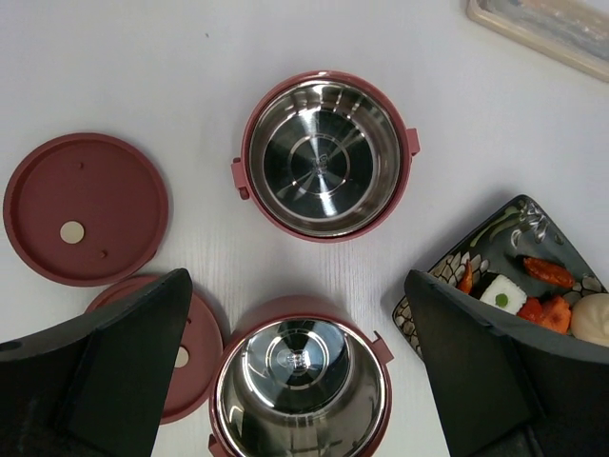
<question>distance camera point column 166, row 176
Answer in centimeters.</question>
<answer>36.3 centimeters.</answer>
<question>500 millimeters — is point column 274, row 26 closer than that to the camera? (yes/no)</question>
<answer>Yes.</answer>
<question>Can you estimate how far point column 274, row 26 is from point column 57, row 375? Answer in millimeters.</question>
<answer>376 millimeters.</answer>
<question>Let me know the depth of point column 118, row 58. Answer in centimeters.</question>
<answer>35.4 centimeters.</answer>
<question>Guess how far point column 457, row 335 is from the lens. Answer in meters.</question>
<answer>0.104 meters.</answer>
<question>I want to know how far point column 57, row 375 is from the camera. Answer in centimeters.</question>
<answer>6.9 centimeters.</answer>
